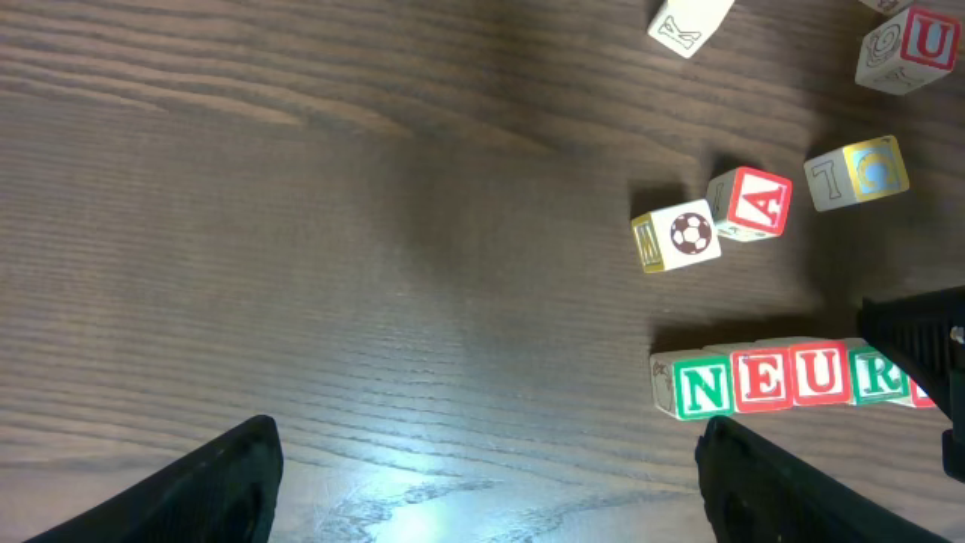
wrist-cam fingertip alignment to the yellow-edged cube at x=857, y=171:
Right by 19.0 centimeters and up by 1.0 centimeters
lateral move to align with the football-picture cube at x=679, y=237:
Right by 9.5 centimeters
the football-picture cube at x=679, y=237 forward distance from tips along the approach axis:
15.3 centimeters
fingers to the yellow-edged cube at x=857, y=171 forward along the approach axis:
17.5 centimeters
